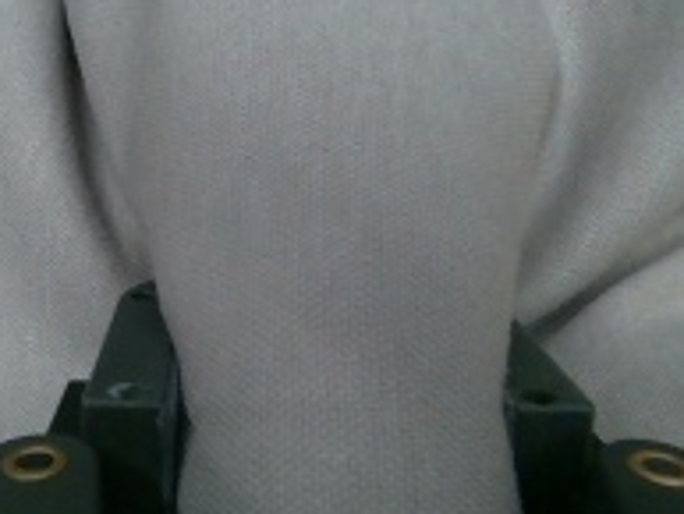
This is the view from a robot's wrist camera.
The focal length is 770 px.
Q: Report the depth value at the point at (423, 154). Reply in plain English.
A: I'd estimate 8.1 cm.
Q: Range to the point at (639, 257)? Reply in plain English.
A: 10.7 cm.
Q: What distance separates the cloth seen at (327, 210) from the camera? Reply in plain English.
A: That's 7.9 cm.
Q: how far away is the point at (508, 384) from the camera in this shot
Reply in plain English.
A: That's 8.1 cm.
Q: Find the depth of the point at (232, 193). Reply in plain English.
A: Estimated at 8.0 cm.
Q: Estimate the distance that separates the cloth seen at (327, 210) and the point at (423, 154). Reply in plain English.
A: I'd say 1.1 cm.
Q: Depth of the point at (643, 505) from the viewer? Reply in plain English.
A: Somewhere near 6.6 cm.
